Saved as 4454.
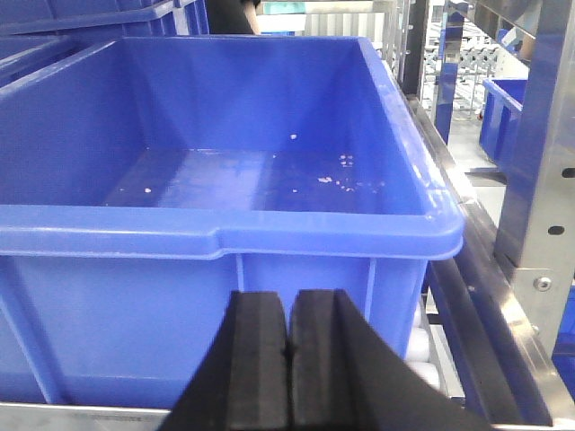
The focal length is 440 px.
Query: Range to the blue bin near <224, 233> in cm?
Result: approximately 20.8 cm
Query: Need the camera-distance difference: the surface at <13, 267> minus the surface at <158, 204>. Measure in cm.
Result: approximately -31.0 cm
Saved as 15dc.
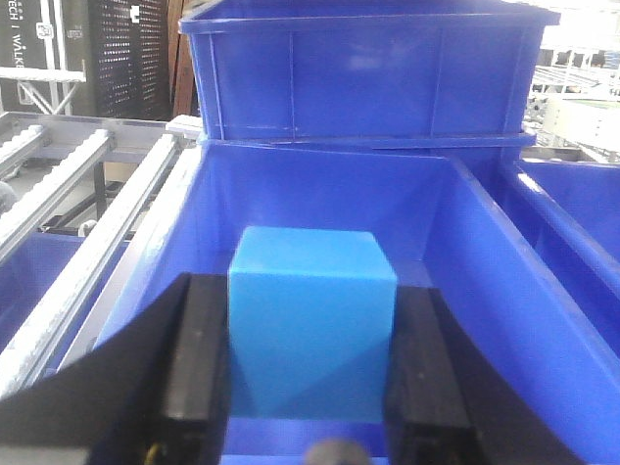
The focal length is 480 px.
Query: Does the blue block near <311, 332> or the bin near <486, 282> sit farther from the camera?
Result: the bin
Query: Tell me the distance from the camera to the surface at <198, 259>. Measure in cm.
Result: approximately 55.9 cm
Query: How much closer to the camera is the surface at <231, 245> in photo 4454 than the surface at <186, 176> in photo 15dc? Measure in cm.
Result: 34.0 cm
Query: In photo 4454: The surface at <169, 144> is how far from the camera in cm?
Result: approximately 68.5 cm
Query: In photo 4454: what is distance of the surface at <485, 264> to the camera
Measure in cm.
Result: approximately 40.9 cm
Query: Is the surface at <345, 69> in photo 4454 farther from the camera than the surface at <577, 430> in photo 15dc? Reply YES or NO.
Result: YES
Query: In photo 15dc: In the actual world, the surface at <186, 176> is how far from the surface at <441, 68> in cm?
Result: approximately 34.9 cm
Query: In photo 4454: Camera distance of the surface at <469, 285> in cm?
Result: approximately 40.5 cm
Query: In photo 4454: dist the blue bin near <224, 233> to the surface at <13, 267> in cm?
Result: approximately 12.1 cm
